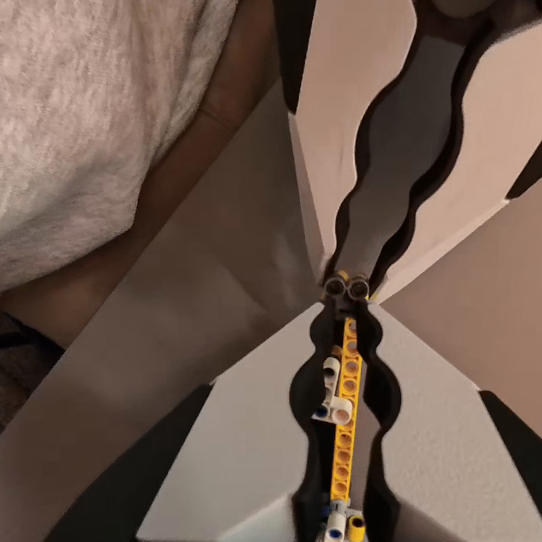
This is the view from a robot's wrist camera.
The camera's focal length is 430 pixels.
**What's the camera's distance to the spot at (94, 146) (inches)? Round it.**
7

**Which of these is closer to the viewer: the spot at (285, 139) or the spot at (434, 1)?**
spot at (434, 1)

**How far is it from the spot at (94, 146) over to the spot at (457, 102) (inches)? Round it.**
5

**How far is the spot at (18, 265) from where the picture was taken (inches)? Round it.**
9

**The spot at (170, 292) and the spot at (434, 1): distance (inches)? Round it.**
6

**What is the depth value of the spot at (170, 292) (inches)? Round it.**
9

